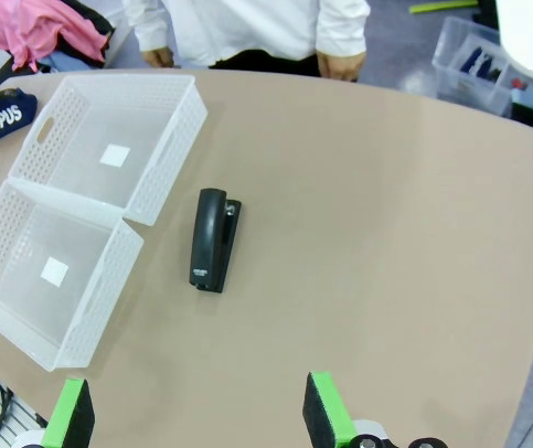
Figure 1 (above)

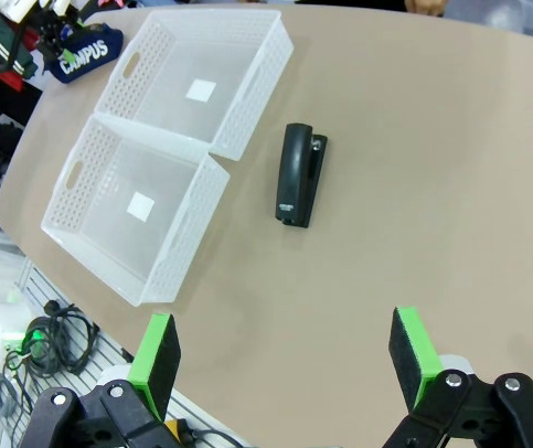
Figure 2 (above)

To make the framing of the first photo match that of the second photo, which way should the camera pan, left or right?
left
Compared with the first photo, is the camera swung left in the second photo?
yes
